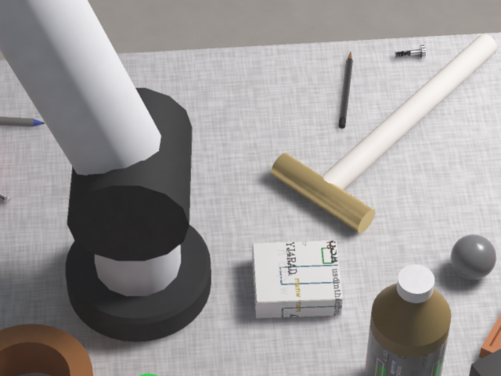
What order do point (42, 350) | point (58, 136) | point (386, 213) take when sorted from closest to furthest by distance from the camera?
point (58, 136)
point (42, 350)
point (386, 213)

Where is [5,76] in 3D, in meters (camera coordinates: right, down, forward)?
(-0.258, -0.117, 1.671)

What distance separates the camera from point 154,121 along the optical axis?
4.437 feet

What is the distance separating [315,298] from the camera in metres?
1.45

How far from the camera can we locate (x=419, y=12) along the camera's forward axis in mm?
3091

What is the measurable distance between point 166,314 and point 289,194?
208mm

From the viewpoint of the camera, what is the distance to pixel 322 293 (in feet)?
4.78

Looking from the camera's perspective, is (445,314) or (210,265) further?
(210,265)

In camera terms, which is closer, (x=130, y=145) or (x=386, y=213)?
(x=130, y=145)

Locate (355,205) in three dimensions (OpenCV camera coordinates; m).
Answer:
(0.101, 0.017, 1.525)

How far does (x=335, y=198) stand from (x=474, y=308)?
17.1 centimetres

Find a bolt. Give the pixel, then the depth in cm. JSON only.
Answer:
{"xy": [412, 52], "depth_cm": 168.5}

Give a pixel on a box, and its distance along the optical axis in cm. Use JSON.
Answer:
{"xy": [297, 279], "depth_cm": 146.8}

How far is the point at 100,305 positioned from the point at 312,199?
24.4 cm

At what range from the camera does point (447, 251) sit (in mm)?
1524

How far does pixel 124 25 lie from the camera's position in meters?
3.06

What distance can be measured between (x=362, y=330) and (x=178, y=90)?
354 millimetres

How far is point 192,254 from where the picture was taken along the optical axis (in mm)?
1474

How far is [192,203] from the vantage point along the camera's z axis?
1.56 m
